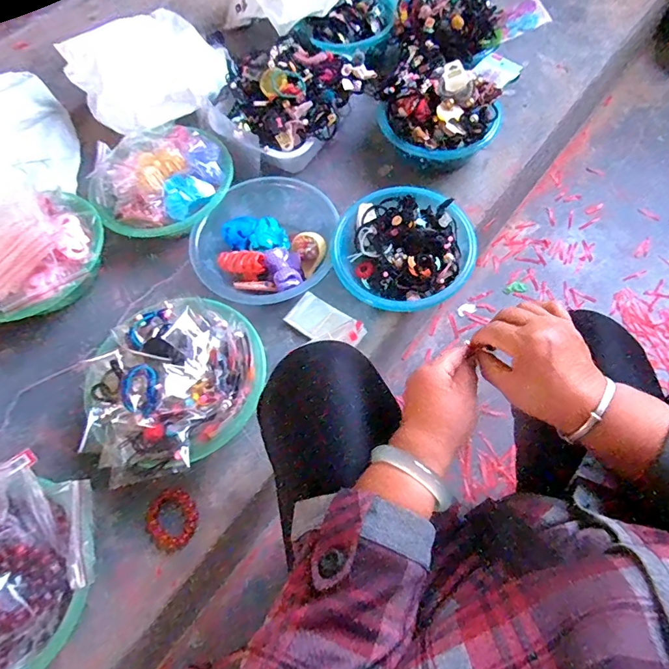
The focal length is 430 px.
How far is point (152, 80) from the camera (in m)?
0.801
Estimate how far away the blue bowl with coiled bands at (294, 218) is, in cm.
73.2
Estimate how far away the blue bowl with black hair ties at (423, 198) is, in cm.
72.0
